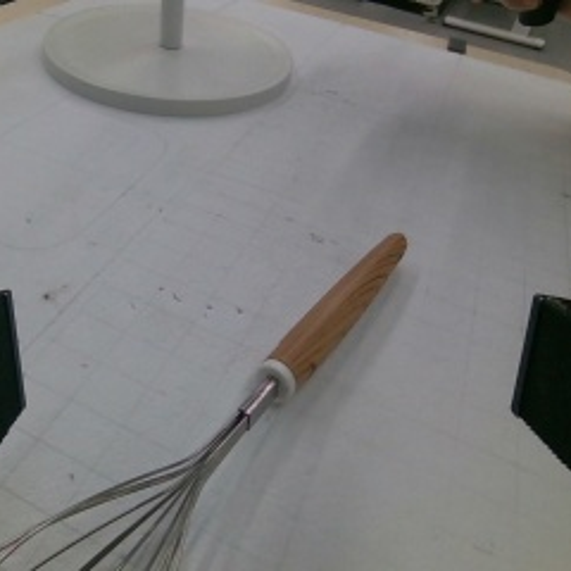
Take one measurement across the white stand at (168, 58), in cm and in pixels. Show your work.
Real size ~ 20.0 cm
Edge pixels: (48, 58), (289, 58)
Size in the image = 289 - 48 = 241 px
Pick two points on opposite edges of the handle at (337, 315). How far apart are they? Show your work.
Real size ~ 1.7 cm
Edge pixels: (320, 301), (351, 327)
Size in the image = sqrt((351 - 320)**2 + (327 - 301)**2) = 40 px
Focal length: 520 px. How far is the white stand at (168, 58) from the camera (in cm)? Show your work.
Depth = focal length * real size / size in the image = 520 * 20.0 / 241 = 43.2 cm
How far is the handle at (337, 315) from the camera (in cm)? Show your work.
Depth = focal length * real size / size in the image = 520 * 1.7 / 40 = 22.1 cm
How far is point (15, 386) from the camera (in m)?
0.09
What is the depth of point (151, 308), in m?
0.24
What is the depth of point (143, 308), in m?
0.24
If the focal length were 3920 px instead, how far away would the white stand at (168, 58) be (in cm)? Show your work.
Depth = focal length * real size / size in the image = 3920 * 20.0 / 241 = 325.3 cm
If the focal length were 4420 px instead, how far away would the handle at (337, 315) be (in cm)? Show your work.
Depth = focal length * real size / size in the image = 4420 * 1.7 / 40 = 187.8 cm
